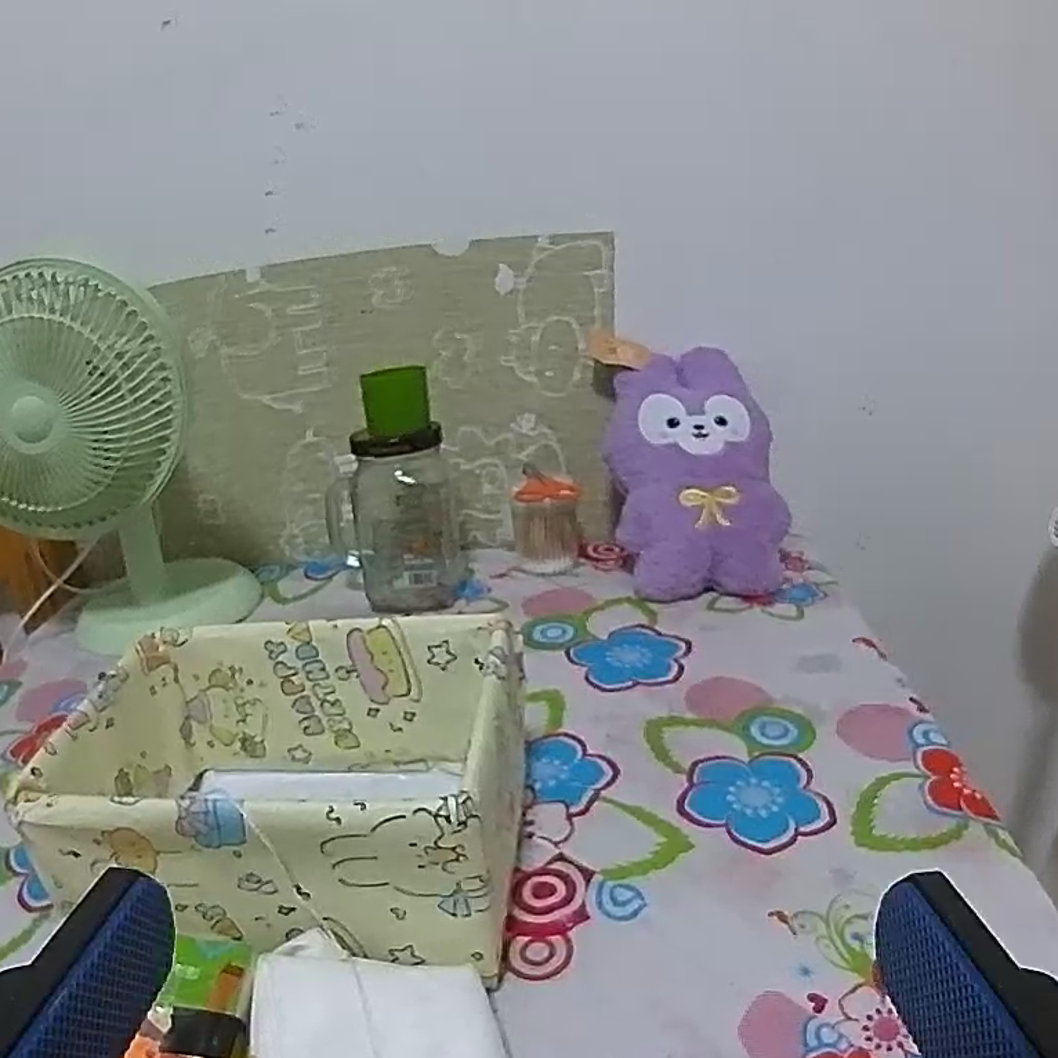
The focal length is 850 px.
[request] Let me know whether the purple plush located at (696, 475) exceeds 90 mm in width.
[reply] yes
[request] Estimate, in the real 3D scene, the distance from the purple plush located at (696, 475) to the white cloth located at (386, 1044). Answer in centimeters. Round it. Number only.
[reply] 48
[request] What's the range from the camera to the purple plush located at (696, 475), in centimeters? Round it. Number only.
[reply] 63
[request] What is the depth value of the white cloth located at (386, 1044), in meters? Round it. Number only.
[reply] 0.25
